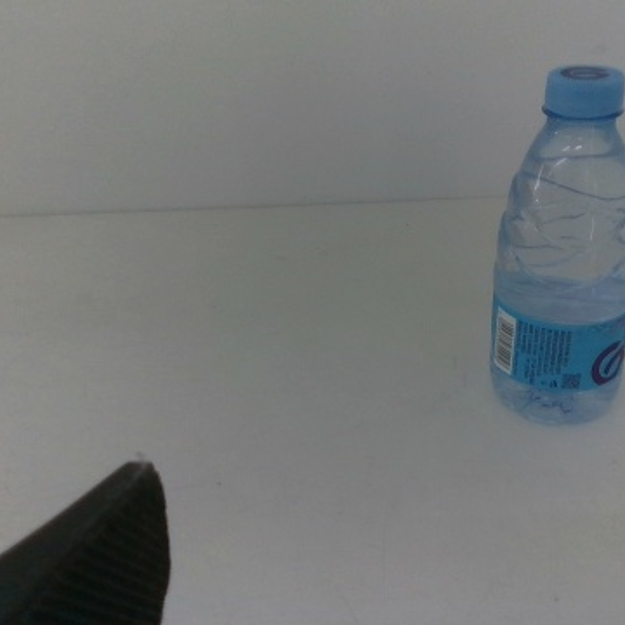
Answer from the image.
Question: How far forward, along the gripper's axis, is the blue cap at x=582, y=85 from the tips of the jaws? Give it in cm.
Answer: 22.2

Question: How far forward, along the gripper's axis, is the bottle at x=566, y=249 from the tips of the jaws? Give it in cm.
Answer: 23.3

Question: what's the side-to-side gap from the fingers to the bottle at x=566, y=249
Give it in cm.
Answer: 8.2 right

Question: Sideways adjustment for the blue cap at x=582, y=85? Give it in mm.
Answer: 79 right

